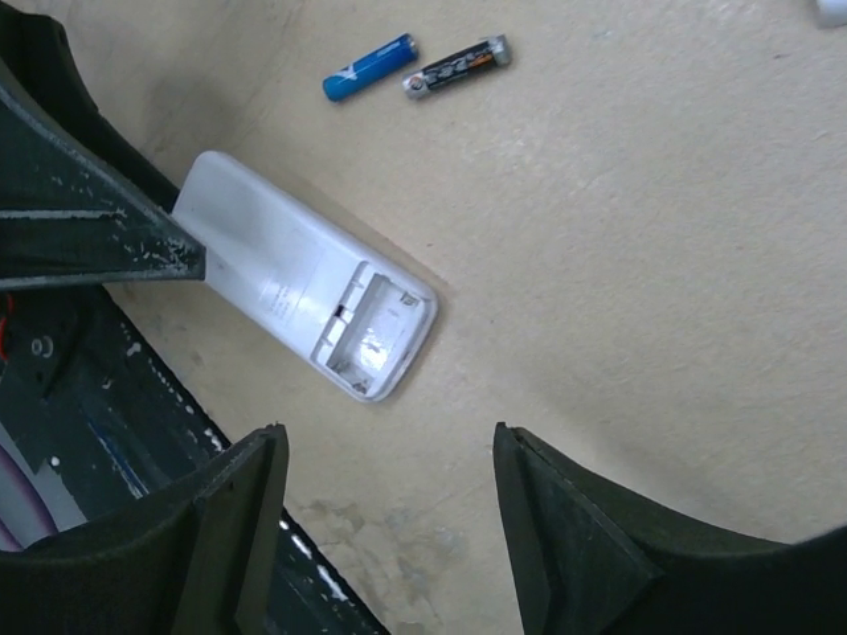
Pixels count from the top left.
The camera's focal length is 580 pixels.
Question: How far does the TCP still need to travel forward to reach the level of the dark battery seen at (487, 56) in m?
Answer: 0.131 m.

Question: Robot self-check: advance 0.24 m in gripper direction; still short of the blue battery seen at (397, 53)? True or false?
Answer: False.

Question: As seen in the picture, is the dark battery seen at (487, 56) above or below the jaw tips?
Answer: Above.

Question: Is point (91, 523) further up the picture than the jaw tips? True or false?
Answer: False.

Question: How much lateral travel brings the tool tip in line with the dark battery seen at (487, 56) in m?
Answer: 0.035 m to the right.

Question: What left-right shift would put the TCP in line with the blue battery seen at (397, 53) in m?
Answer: 0.002 m to the right.

